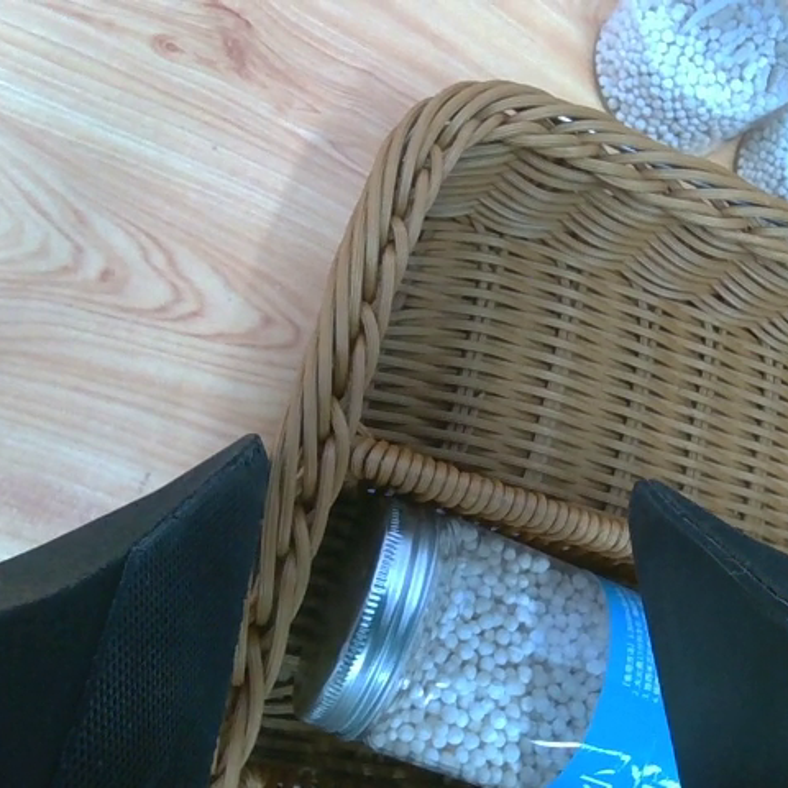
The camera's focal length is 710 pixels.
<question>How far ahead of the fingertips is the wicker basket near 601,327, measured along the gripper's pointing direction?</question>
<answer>Still 0.090m.</answer>
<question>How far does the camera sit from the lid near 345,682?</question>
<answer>It's about 0.148m away.</answer>
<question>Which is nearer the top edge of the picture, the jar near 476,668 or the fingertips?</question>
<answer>The fingertips are nearer the top of the picture than the jar near 476,668.</answer>
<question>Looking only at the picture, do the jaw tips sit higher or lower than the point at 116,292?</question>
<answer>In the picture, the jaw tips appear lower than the point at 116,292.</answer>
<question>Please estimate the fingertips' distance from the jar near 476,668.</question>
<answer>I'd put it at 0.041m.</answer>
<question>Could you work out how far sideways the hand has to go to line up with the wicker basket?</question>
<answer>0.044m right or so.</answer>
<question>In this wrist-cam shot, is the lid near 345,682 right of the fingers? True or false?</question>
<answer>False</answer>
